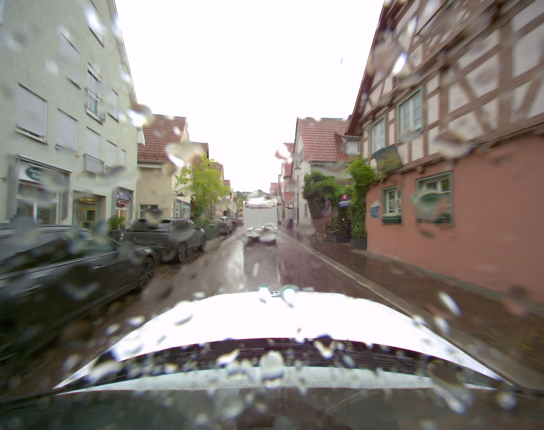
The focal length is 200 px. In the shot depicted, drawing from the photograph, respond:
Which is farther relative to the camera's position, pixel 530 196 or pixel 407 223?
pixel 407 223

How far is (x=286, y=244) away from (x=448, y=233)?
7.59 m

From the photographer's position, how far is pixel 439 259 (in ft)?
17.1

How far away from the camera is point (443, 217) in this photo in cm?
498

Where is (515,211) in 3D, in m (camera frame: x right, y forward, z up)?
(4.36, 3.70, 0.04)

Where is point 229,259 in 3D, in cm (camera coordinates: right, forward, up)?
(-178, 777, -171)

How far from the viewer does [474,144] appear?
4.22 metres

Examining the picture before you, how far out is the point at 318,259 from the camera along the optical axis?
730cm

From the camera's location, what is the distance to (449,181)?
16.2ft

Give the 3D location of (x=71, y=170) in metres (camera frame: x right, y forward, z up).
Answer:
(-7.90, 7.86, 1.65)

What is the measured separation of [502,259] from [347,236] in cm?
778

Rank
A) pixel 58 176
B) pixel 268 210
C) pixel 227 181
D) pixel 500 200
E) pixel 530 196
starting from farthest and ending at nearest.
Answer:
pixel 227 181 → pixel 268 210 → pixel 58 176 → pixel 500 200 → pixel 530 196

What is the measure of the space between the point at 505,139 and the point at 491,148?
0.84ft

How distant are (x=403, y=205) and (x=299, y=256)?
3.96 meters

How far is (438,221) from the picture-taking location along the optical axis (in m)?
5.17

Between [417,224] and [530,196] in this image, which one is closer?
[530,196]

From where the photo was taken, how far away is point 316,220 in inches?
579

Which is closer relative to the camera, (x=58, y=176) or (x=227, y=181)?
(x=58, y=176)

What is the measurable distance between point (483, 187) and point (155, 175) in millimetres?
19507

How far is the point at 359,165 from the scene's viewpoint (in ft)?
27.1

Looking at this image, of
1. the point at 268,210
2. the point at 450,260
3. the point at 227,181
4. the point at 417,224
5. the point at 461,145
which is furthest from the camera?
the point at 227,181

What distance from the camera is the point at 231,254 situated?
8.87m

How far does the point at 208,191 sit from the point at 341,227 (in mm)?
9277
